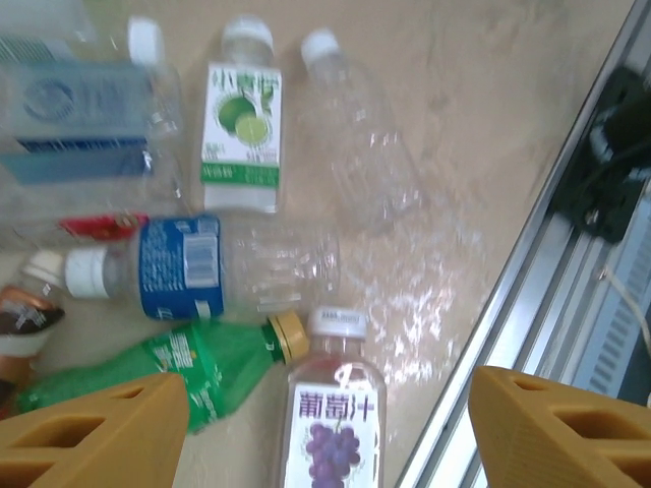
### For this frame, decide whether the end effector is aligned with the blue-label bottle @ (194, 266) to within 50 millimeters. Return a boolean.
False

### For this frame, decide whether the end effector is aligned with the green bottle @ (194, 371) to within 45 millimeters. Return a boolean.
False

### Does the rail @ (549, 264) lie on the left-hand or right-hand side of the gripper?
right

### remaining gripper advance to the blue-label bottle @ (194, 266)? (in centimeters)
12.7

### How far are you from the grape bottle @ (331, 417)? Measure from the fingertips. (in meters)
0.162

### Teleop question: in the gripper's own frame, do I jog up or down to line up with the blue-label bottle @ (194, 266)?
down

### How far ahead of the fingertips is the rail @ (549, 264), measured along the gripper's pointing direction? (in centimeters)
23.0

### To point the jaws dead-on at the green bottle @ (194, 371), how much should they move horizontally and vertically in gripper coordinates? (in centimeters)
7.0 left, 8.6 down

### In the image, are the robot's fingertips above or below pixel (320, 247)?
Below

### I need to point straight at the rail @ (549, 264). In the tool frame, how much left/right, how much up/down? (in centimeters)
19.5 right, 9.6 down

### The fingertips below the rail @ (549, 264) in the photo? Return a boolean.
True

